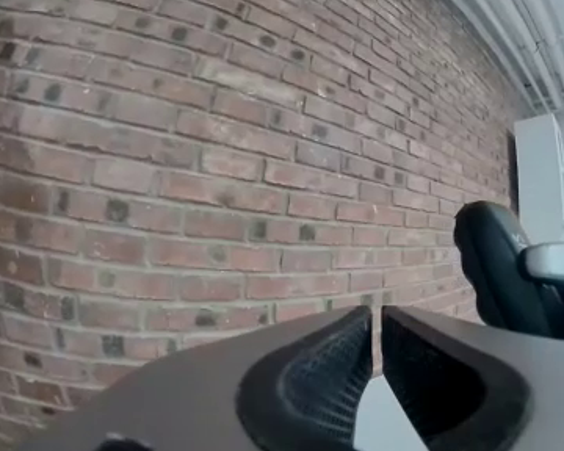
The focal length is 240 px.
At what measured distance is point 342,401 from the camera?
0.290 feet

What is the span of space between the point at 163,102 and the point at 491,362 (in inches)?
21.17

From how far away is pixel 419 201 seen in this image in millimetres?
652

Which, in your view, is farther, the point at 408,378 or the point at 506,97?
the point at 506,97

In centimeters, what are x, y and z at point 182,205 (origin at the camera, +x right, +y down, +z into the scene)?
(-18.2, -3.2, 44.8)

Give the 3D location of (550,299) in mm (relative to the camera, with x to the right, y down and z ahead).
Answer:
(179, 66, 94)

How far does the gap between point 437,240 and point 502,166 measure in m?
0.806

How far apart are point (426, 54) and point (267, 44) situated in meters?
0.676

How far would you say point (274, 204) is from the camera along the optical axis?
0.503m

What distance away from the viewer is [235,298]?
19.18 inches

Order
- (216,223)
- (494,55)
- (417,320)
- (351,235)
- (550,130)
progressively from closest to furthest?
(417,320) < (216,223) < (351,235) < (550,130) < (494,55)

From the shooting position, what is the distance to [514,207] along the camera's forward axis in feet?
3.194

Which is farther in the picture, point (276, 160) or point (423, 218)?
point (423, 218)

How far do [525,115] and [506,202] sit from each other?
119.2 centimetres

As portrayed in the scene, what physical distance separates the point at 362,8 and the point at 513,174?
1.354 metres

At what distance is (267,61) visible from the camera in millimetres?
473

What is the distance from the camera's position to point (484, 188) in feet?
2.676

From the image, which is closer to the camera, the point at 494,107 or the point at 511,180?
the point at 494,107

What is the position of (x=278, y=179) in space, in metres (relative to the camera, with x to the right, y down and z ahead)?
(-0.010, -0.096, 0.503)

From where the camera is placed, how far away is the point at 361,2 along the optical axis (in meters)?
0.538

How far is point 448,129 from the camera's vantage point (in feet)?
2.306

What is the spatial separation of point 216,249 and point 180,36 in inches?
16.94

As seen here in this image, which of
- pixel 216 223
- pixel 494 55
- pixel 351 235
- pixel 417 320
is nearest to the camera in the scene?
pixel 417 320
